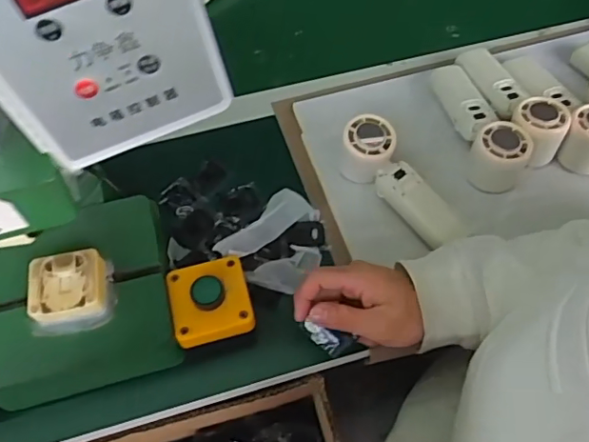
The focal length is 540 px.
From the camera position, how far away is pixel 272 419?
0.609 metres

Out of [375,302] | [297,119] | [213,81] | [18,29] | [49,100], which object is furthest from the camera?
[297,119]

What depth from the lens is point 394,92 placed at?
0.629m

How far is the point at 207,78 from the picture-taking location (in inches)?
9.94

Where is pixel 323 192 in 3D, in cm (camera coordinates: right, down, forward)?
(3.2, -3.0, 57.6)

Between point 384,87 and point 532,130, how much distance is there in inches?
6.94

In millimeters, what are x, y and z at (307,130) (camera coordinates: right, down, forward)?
(15, -104, 616)

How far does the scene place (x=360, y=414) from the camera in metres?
0.627

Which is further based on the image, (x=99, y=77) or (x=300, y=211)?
(x=300, y=211)

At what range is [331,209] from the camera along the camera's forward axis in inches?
22.16

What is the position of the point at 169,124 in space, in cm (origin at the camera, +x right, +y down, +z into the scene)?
(-6.2, -4.8, 26.5)

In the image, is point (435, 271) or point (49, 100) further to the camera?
point (435, 271)

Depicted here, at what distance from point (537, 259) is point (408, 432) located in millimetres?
209

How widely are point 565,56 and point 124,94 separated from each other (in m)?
0.627

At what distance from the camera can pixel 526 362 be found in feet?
0.896

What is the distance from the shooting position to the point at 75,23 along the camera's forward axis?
0.207 m

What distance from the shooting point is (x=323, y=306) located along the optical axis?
452 millimetres

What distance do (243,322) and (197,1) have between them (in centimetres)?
29.6

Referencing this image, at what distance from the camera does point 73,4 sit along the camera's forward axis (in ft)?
0.658

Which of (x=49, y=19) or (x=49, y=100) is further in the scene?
(x=49, y=100)

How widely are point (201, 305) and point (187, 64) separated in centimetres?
26.2

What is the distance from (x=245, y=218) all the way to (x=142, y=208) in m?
0.105

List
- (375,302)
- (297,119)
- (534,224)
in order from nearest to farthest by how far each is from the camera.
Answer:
(375,302) → (534,224) → (297,119)
